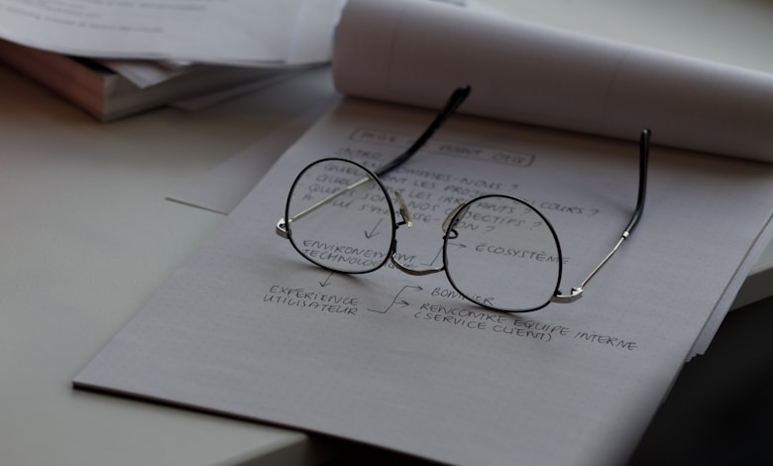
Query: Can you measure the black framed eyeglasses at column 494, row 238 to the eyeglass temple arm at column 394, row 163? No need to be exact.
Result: Around 3 inches
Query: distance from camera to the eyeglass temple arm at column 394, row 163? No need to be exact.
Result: Around 28 inches
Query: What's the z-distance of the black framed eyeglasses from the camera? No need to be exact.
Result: Around 26 inches
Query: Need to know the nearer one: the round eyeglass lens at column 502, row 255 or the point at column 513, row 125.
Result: The round eyeglass lens at column 502, row 255
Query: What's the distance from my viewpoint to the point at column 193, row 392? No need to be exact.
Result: Around 22 inches
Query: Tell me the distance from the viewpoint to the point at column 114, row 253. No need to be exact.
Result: Around 25 inches
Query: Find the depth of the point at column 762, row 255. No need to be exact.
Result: Around 26 inches
